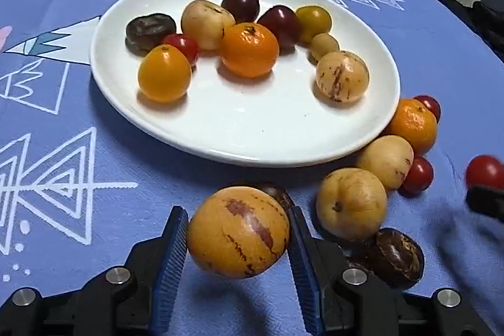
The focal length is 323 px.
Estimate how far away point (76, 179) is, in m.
0.186
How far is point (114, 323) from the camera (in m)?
0.061
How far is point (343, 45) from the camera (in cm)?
30.4
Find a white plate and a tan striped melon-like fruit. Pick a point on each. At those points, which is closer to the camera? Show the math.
White plate: pixel (236, 138), depth: about 21.7 cm
Tan striped melon-like fruit: pixel (238, 231), depth: about 10.3 cm
Comparison: 10.3 < 21.7
Answer: tan striped melon-like fruit
